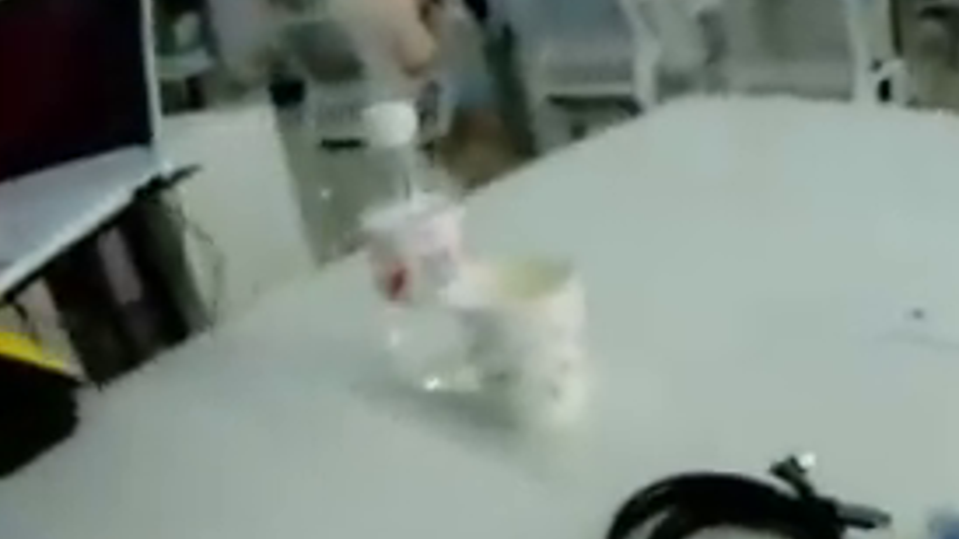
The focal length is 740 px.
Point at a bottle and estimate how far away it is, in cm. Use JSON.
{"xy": [407, 222], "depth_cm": 41.3}
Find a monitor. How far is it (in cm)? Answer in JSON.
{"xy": [64, 36], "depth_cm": 59.9}
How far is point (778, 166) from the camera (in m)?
0.731
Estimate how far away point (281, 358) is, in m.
0.546
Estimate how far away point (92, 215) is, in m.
0.538
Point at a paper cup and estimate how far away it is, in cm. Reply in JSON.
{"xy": [516, 309], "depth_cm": 37.3}
